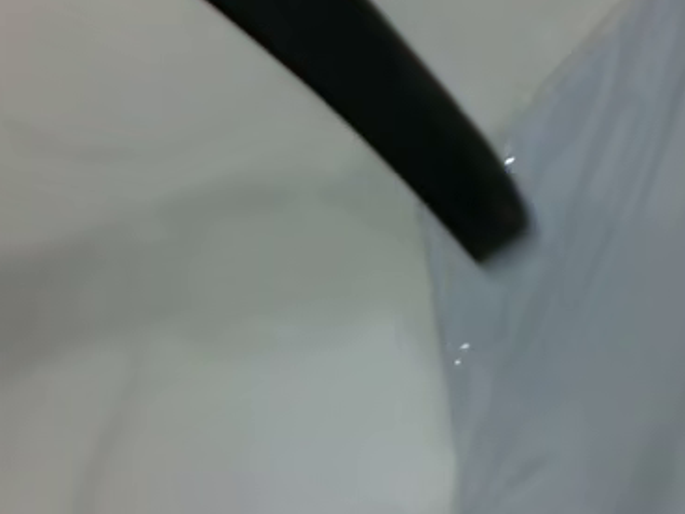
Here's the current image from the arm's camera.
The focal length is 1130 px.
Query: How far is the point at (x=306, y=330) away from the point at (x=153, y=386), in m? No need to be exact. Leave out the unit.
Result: 0.06
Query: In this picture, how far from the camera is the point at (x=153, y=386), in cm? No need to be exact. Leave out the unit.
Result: 40
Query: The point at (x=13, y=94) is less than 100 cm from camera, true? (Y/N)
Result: Y
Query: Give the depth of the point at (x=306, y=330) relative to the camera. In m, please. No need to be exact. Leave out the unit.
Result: 0.40
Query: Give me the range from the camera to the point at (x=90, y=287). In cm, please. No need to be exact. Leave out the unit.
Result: 44
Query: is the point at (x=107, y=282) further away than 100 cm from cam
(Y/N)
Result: N
